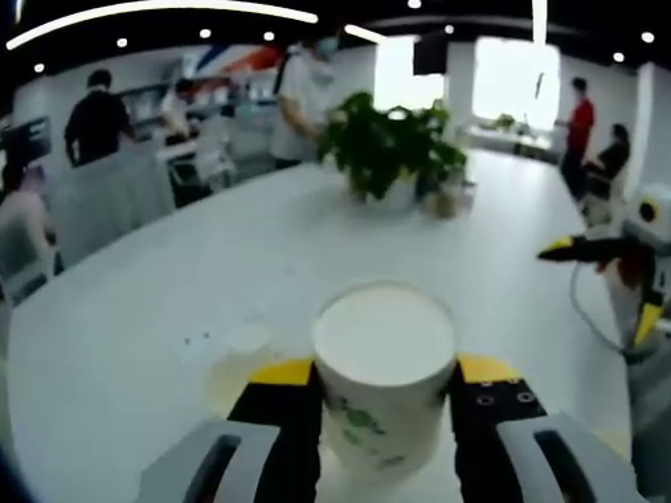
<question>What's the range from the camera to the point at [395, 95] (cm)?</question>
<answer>498.7</answer>
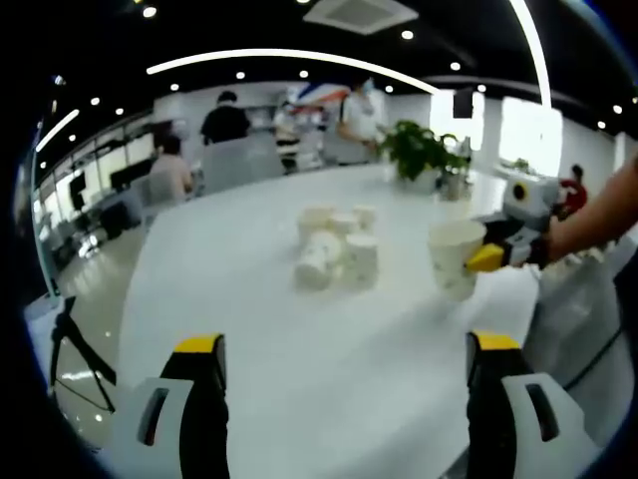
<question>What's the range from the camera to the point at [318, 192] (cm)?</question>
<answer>82.5</answer>
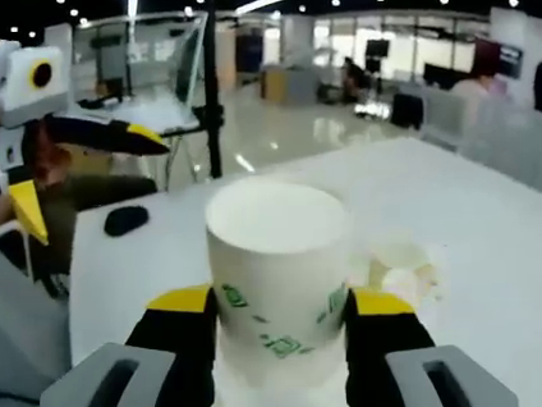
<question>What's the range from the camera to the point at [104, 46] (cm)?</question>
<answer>433.0</answer>
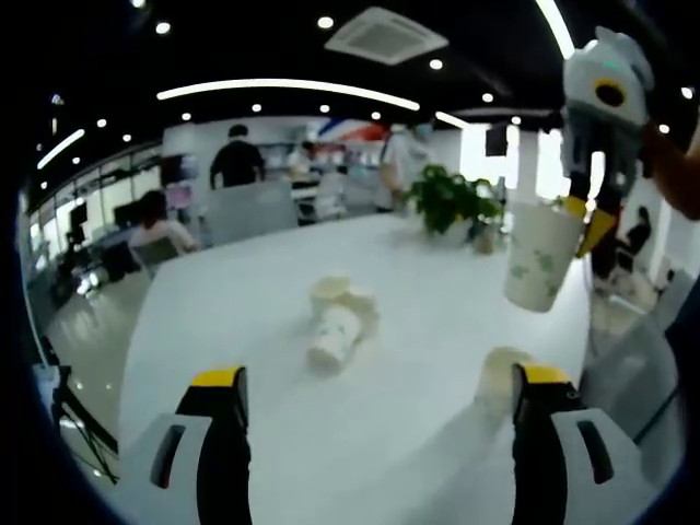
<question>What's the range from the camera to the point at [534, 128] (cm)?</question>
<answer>357.9</answer>
